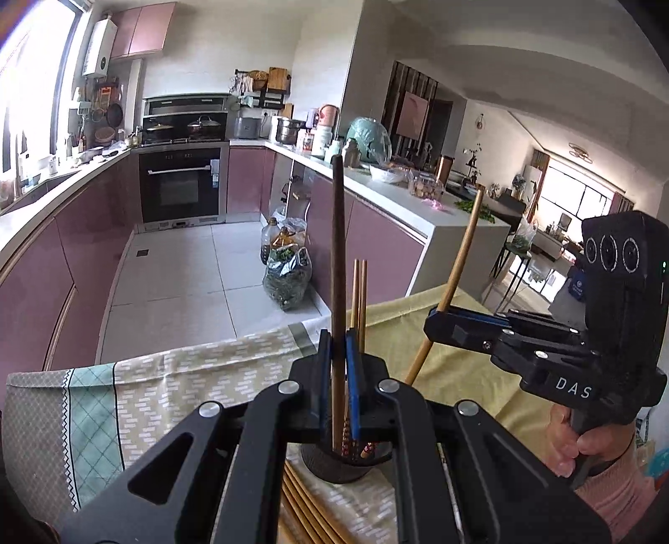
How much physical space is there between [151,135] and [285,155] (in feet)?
4.273

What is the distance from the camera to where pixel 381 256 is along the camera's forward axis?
0.940 metres

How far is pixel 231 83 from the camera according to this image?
1.965 meters

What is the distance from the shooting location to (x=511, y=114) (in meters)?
3.743

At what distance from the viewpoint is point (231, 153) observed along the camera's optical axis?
76.85 inches

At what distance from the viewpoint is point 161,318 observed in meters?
1.202

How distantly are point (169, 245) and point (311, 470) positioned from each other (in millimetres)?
2145

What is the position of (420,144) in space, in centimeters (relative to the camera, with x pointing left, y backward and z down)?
(-129.8, -350.0, -194.3)

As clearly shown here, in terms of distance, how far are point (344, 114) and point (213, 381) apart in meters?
1.820

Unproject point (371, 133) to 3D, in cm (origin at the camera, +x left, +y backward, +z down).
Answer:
(-23.2, -150.6, -89.5)

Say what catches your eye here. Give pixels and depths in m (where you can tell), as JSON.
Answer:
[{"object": "tablecloth", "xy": [188, 389], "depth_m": 0.253}, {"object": "mesh cup", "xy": [334, 465]}, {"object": "dark brown chopstick", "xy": [338, 260]}]

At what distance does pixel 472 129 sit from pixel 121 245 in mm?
5394

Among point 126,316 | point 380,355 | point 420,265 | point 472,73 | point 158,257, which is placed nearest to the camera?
point 380,355

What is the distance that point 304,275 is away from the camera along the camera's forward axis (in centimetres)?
144.0

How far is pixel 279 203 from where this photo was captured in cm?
193.9

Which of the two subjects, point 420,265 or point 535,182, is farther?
point 535,182

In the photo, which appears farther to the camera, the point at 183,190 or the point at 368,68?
the point at 183,190

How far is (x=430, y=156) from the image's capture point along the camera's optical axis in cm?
256.9
